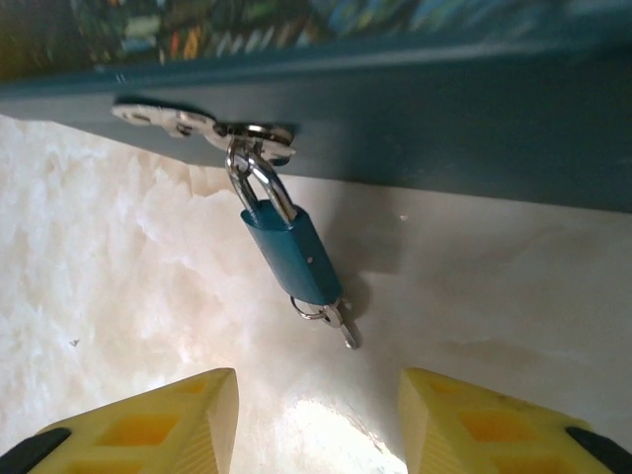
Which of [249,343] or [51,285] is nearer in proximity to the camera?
[249,343]

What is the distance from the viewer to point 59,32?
6.9 centimetres

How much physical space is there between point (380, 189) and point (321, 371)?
2.28 inches

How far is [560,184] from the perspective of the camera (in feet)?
0.232

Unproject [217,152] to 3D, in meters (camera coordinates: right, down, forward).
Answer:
(-0.029, -0.027, 0.116)

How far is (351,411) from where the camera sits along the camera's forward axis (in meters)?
0.112

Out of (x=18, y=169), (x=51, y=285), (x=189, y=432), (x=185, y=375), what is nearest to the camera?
(x=189, y=432)

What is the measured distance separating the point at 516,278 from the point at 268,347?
79mm

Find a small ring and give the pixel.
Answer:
[308,311]

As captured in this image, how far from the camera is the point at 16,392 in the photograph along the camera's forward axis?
22.7cm

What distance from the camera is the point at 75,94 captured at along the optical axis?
0.220 feet

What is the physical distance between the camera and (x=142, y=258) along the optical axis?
173mm

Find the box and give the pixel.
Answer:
[415,118]

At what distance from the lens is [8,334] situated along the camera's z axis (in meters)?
0.242

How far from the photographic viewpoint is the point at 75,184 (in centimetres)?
21.4

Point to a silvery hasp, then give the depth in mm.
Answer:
(202, 124), 67 mm

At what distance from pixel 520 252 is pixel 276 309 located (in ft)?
0.249

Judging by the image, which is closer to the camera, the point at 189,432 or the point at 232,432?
the point at 189,432

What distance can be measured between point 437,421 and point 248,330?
8.3cm

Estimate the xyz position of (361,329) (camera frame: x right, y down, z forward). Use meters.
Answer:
(0.013, 0.026, 0.113)
